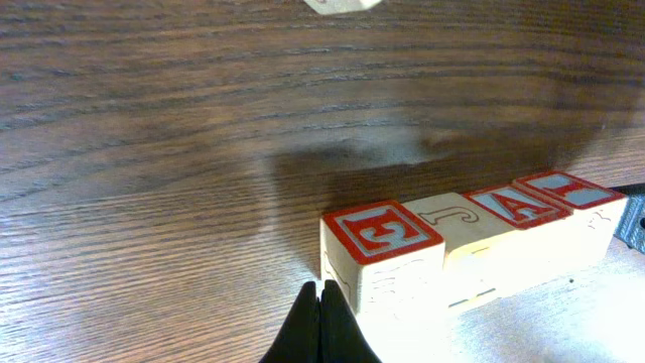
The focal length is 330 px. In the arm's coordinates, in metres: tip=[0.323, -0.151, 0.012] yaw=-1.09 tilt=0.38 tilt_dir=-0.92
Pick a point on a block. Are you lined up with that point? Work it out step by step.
Block: pixel (381, 247)
Where the gripper would land: (296, 254)
Error right in the image ≈ 0.019 m
Error up in the image ≈ 0.014 m
Image right, in the arm's axes = (cos(yaw), sin(yaw)) = (cos(-1.09), sin(-1.09)) = (0.462, -0.887)
Image up, in the arm's axes = (-sin(yaw), cos(yaw)) = (0.887, 0.462)
Move = error right · image right + error up · image up = 0.019 · (0.462, -0.887) + 0.014 · (0.887, 0.462) = (0.021, -0.010) m
Target = tip + move = (0.323, -0.151) + (0.021, -0.010) = (0.344, -0.161) m
Length of the move = √(0.021² + (-0.010)²) = 0.023 m
Lined up (within 0.02 m)? 0.023 ≥ 0.02, so no
